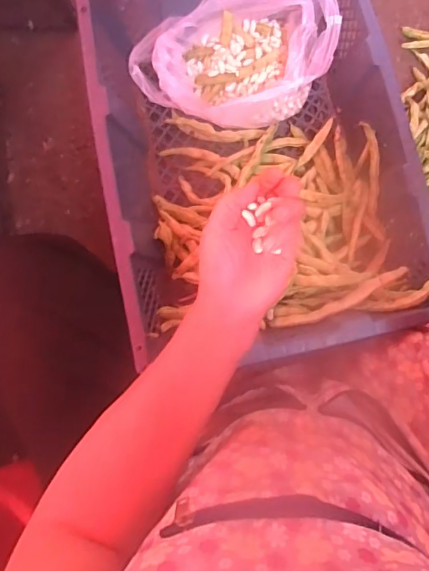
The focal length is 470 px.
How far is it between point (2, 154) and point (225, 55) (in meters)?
0.579

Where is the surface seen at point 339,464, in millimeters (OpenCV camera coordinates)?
(99, 134, 392)

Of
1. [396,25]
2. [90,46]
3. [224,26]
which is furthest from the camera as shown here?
[396,25]

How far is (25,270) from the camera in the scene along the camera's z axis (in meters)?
0.503

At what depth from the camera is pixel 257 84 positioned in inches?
24.72

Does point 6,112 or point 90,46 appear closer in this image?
point 90,46

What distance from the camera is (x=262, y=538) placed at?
31.9cm

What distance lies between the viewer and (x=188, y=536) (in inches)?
12.84

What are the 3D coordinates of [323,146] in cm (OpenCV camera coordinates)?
(15.4, -19.9, 62.8)

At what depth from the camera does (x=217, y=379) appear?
40.0cm

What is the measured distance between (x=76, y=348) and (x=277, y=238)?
0.255m

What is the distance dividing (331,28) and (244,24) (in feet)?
0.402

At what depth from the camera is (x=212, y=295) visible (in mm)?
389

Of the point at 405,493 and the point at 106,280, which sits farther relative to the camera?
the point at 106,280

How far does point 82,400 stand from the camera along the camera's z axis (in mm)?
514

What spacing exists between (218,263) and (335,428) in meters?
0.200

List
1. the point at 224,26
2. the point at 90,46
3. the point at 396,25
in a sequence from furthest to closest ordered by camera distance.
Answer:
1. the point at 396,25
2. the point at 224,26
3. the point at 90,46

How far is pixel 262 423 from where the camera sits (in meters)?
0.450

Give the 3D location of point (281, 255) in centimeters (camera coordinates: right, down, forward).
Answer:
(5.7, -2.8, 39.0)

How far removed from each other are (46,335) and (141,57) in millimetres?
389

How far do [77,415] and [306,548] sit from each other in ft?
0.919

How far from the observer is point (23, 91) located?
98.3cm

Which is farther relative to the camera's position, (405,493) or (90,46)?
(90,46)
